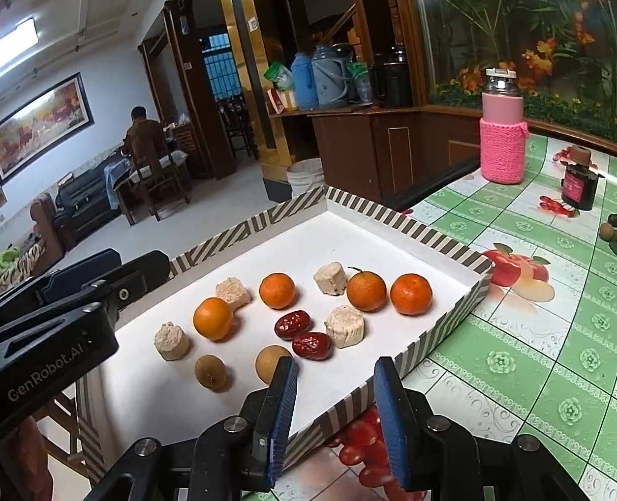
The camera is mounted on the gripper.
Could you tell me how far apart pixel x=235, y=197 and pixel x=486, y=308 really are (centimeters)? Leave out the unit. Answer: 281.5
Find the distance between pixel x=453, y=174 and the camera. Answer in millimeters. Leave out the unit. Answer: 439
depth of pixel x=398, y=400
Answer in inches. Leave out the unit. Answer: 3.2
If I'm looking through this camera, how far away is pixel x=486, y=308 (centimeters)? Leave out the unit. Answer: 21.9
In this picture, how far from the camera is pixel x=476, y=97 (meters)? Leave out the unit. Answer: 1.050
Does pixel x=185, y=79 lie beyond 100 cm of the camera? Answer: yes
